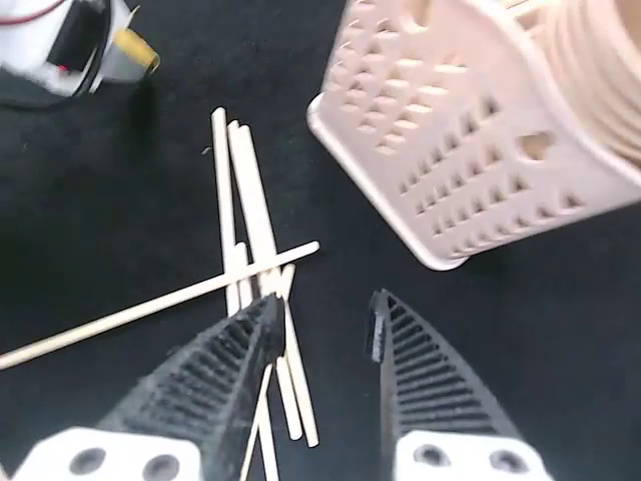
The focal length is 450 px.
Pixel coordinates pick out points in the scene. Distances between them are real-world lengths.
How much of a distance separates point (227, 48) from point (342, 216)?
0.130 m

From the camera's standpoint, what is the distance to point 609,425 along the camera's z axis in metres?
0.283

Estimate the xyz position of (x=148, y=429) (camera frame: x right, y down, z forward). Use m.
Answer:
(-0.029, 0.034, 0.081)

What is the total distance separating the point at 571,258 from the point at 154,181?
27.0 cm

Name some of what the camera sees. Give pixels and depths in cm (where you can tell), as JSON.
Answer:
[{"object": "basket", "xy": [472, 150]}, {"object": "loose chopsticks", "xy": [243, 190], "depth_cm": 27.6}]

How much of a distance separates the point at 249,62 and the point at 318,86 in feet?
0.152

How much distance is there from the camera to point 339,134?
0.282 m

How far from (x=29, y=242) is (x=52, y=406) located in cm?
9.0

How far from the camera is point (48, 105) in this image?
10.46 inches

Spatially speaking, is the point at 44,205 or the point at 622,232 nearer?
the point at 44,205

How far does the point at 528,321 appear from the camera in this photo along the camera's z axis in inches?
11.35

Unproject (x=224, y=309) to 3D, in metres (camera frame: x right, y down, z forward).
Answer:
(-0.052, 0.043, 0.262)

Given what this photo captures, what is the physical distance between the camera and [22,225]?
25.4cm

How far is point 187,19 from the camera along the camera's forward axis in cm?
29.0

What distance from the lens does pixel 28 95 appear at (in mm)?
266

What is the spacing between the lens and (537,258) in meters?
0.298
